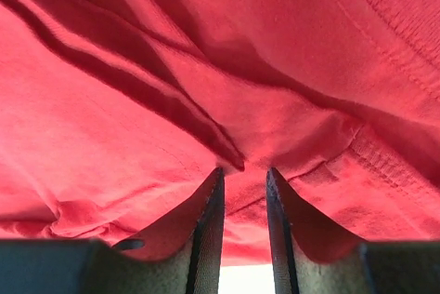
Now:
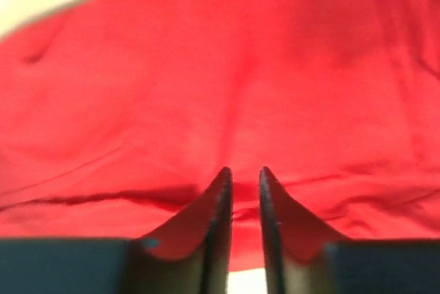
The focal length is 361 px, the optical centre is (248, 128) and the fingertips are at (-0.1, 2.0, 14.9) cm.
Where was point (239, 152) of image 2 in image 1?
[50, 171]
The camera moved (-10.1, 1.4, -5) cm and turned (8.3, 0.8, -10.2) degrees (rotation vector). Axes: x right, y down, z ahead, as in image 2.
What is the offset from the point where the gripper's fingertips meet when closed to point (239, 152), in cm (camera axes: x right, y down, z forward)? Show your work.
In image 1: (50, 171)
Lens distortion: small
With the camera's turn undone = (50, 171) rotated by (-8.3, -0.8, 10.2) degrees = (30, 188)
Disparity in x = 30 - 239 = -209 px
Pixels from centre = 30 - 248 = -218 px
Depth = (focal length * move right - pixels from centre * move ahead) / disparity = (361 * (-10.1) - (-218) * (-5)) / (-209) = (-3646.1 - 1090) / (-209) = -4736.1 / (-209) = 22.7 cm
Right of the camera = (x - centre x) * depth / focal length = (239 - 248) * 22.7 / 361 = -0.6 cm
Down from the camera = (y - centre y) * depth / focal length = (152 - 128) * 22.7 / 361 = 1.5 cm
Offset = (right, down, depth) - fingertips = (-0.6, 1.5, 22.7) - (-0.1, 2.0, 14.9) = (-0.5, -0.5, 7.8) cm
Is that point where the fingertips would close? no
